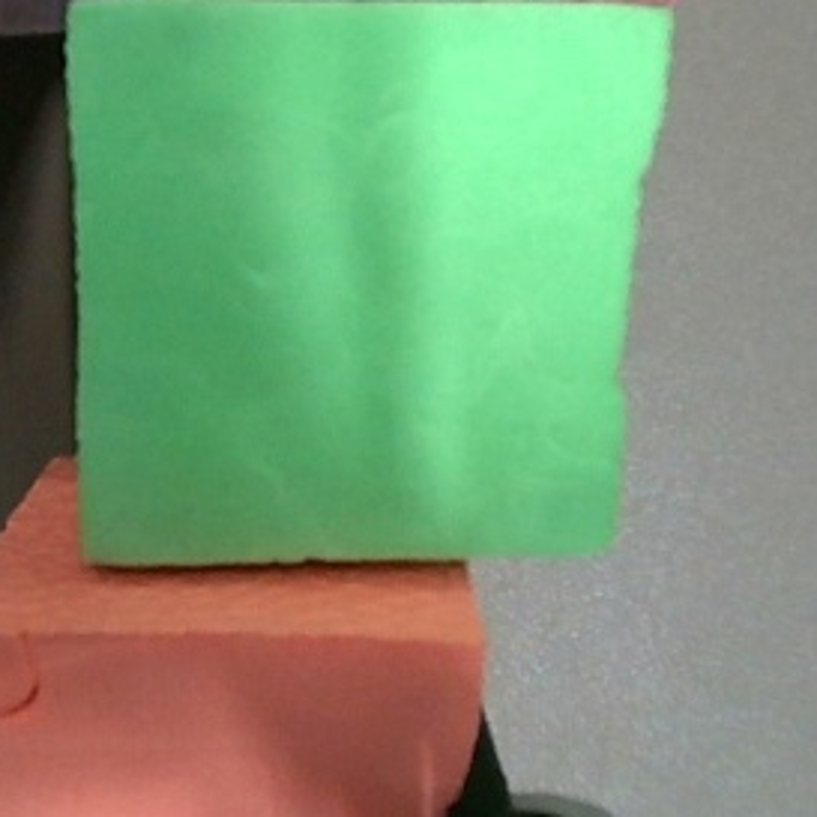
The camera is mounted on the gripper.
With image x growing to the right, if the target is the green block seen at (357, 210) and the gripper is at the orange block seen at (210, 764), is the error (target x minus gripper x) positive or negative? positive
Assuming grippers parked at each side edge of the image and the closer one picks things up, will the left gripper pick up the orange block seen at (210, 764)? yes
